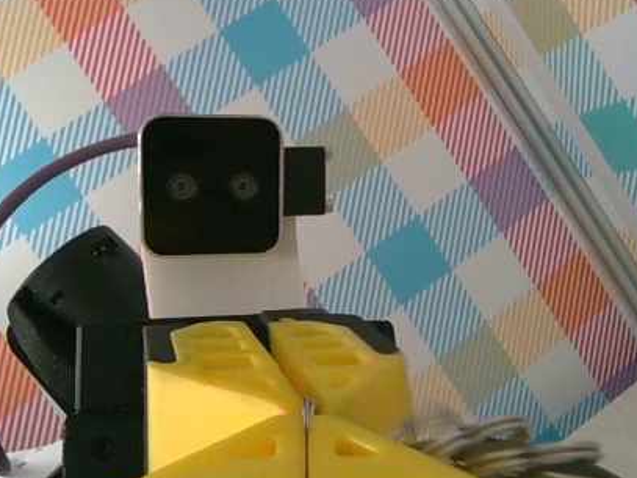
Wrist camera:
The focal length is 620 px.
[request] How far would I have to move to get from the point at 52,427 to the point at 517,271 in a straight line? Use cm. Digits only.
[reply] 64.6
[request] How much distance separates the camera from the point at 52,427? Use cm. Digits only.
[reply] 76.3
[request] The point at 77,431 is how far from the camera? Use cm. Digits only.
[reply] 16.4
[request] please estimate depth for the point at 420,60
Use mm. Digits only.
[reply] 841
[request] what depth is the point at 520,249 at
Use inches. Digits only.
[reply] 34.1
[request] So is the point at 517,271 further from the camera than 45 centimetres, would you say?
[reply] yep
